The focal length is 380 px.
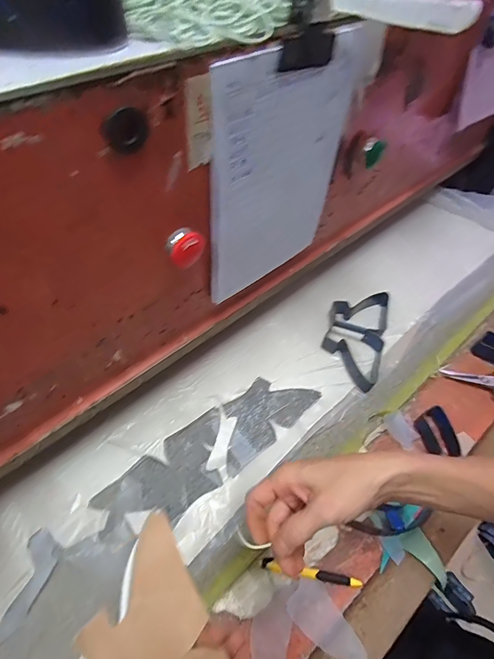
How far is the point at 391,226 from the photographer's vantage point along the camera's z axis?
3.031ft

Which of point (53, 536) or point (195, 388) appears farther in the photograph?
point (195, 388)

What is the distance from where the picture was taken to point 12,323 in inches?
12.21

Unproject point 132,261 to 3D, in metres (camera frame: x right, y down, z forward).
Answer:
(-0.112, -0.066, 0.370)

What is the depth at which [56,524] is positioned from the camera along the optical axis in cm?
45.6

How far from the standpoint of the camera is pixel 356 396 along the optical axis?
59.0 centimetres

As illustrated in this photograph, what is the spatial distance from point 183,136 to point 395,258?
74.2cm

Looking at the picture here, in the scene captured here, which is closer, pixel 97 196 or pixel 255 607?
pixel 97 196

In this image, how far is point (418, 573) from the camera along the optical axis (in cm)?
46.7

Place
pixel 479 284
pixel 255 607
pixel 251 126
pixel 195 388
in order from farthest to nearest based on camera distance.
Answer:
pixel 479 284, pixel 195 388, pixel 255 607, pixel 251 126

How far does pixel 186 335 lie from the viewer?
50.3 cm

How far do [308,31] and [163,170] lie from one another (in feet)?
0.56

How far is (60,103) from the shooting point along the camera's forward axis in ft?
0.77

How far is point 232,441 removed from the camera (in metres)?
0.54

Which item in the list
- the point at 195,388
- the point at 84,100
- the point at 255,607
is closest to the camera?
the point at 84,100

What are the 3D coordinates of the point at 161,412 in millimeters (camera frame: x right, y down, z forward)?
(-124, 121, 551)

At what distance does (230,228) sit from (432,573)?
1.581 feet

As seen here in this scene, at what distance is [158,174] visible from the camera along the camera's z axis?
0.32 m

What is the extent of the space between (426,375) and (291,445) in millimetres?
279

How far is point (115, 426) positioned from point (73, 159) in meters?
0.38

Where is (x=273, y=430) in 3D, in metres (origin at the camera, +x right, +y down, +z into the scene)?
(0.039, 0.148, 0.554)

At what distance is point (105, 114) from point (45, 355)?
0.723 ft

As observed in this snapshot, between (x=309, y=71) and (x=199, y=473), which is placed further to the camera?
(x=199, y=473)
